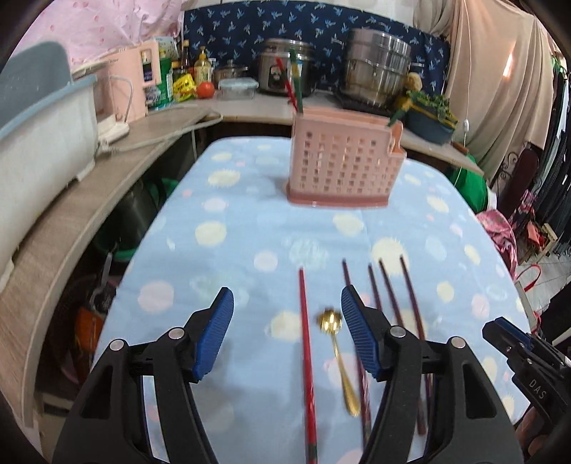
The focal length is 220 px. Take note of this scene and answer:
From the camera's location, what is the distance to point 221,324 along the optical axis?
9.6cm

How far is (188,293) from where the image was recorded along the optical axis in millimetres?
228

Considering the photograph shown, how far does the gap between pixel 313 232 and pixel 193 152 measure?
1.716 feet

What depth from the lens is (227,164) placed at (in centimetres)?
43.4

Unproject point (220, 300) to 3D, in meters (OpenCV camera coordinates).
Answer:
(-0.033, 0.034, 0.102)

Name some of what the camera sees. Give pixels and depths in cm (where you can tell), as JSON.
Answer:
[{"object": "red chopstick", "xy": [307, 353], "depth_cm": 19.4}, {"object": "green chopstick", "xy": [296, 81]}, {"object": "white tub", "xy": [46, 143]}, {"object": "gold spoon", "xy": [339, 361], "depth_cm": 19.0}, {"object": "pink perforated utensil holder", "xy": [343, 168], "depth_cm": 31.0}]

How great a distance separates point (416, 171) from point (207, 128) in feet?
2.224

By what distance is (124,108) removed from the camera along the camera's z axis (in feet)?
1.370

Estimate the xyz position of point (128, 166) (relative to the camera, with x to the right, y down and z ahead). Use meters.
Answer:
(-0.270, -0.112, 0.292)

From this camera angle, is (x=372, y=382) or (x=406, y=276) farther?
(x=406, y=276)

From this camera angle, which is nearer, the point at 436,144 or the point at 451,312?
the point at 451,312

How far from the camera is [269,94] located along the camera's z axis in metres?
0.796

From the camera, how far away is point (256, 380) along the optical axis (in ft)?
0.561

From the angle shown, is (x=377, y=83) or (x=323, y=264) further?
(x=377, y=83)

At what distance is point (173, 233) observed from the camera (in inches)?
11.32

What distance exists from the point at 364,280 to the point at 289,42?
87.5 centimetres

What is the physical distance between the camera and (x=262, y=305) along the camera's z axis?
229 millimetres

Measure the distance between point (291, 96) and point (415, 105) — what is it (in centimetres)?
65.9
